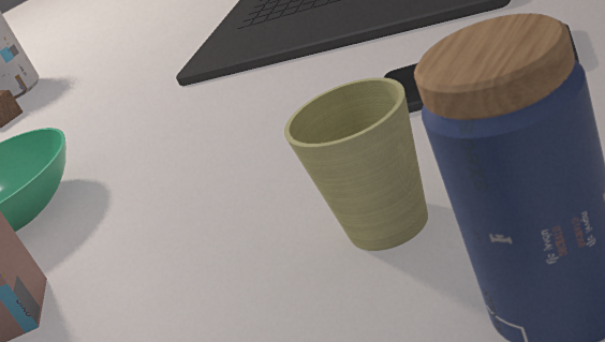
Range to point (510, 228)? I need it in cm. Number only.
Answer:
30.5
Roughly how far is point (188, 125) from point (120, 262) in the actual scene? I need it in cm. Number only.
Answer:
20.2
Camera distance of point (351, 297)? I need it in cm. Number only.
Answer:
42.4
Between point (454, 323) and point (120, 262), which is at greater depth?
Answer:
point (120, 262)
